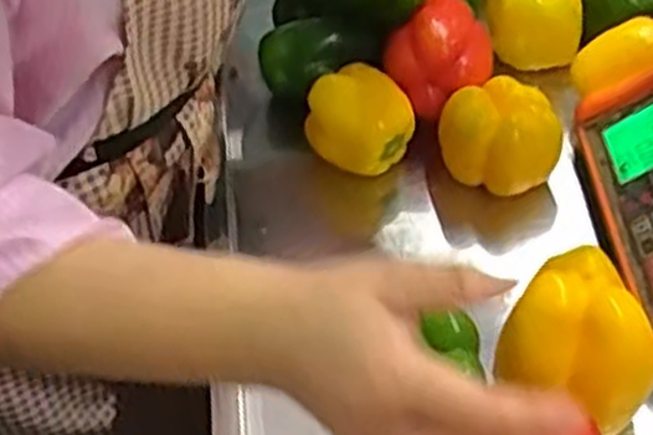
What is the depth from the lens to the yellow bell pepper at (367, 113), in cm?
72.9
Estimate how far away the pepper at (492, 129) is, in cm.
72.1
